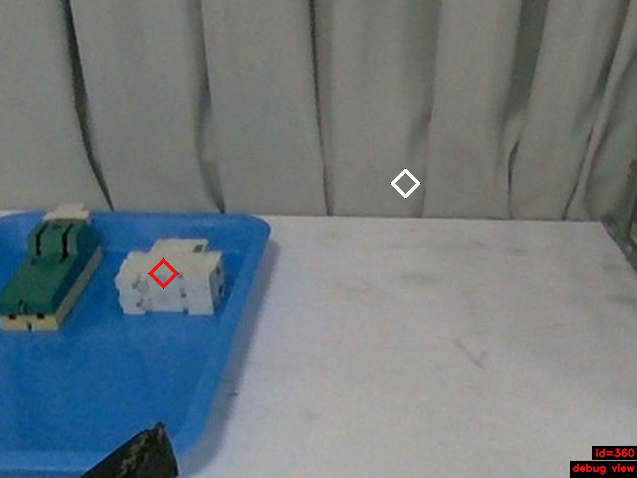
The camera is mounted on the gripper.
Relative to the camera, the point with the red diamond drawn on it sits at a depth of 59.9cm.
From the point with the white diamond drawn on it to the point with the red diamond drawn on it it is 25.6cm.
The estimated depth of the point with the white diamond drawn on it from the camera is 72.7cm.
